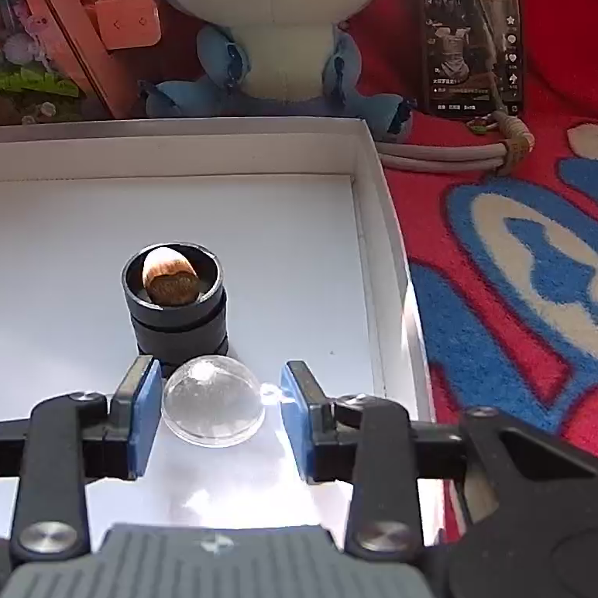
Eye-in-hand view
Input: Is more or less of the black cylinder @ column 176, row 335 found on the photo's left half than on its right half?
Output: more
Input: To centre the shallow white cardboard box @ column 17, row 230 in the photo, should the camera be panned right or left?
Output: left
